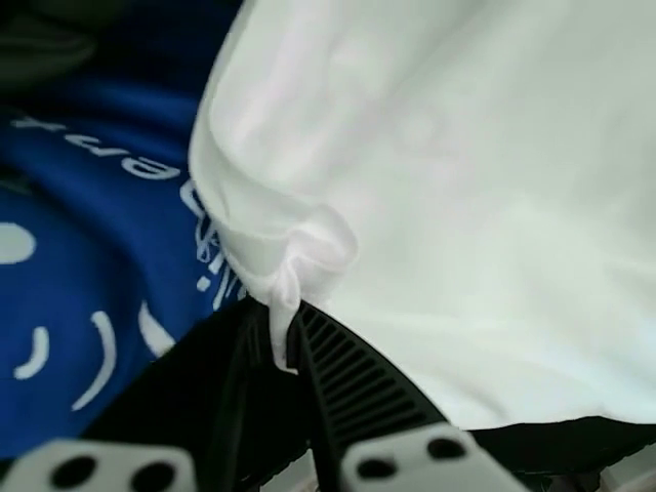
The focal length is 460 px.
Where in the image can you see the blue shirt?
(93, 205)

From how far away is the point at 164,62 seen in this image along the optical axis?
125 millimetres
